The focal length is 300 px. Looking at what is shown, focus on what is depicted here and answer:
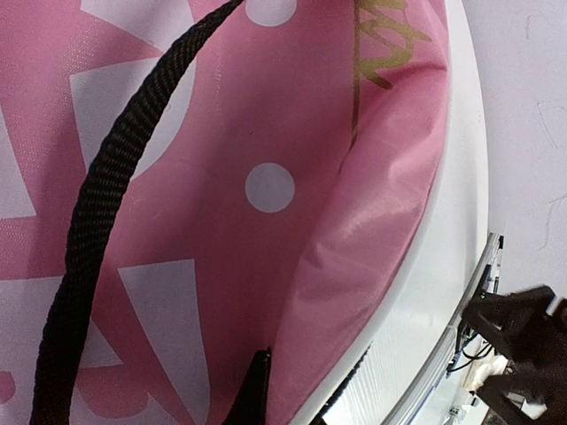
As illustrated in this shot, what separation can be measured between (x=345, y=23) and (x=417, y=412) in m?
0.524

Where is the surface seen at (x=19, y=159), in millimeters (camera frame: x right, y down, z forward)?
(-87, -16, 76)

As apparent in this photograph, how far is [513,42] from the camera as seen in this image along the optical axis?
36.6cm

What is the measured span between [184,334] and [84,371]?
4.8cm

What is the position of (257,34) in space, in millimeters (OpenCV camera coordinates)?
(-8, -82, 127)

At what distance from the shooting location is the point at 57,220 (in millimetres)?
87

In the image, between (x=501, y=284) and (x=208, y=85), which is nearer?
(x=208, y=85)

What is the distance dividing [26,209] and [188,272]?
7.0 centimetres

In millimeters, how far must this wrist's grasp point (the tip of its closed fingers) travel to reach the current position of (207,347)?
48

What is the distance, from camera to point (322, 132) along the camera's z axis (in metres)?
0.145

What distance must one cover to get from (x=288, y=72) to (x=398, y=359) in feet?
1.044

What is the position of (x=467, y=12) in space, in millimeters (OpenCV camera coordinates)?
(356, -361, 398)

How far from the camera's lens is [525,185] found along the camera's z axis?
46.8cm

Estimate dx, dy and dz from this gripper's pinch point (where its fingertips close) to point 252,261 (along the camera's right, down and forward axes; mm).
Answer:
(-10, -28, 45)

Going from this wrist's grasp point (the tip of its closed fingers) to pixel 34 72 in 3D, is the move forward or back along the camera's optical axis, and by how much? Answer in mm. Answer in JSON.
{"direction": "back", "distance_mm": 19}

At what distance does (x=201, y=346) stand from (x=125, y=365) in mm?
37

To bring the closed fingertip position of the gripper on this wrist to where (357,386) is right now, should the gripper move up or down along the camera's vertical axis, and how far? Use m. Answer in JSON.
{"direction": "down", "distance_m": 0.116}

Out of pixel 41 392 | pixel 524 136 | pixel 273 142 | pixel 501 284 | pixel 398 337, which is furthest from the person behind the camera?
pixel 501 284

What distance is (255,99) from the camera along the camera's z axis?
0.433 ft

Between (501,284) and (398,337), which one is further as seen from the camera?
(501,284)

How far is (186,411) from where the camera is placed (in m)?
0.126

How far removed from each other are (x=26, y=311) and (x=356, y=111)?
17.2cm

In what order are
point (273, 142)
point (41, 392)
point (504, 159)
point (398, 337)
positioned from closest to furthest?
point (41, 392) → point (273, 142) → point (398, 337) → point (504, 159)

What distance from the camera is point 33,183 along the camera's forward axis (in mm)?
80

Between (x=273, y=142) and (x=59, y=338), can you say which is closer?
(x=59, y=338)

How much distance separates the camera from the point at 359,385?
0.245 meters

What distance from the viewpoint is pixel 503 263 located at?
1.896 ft
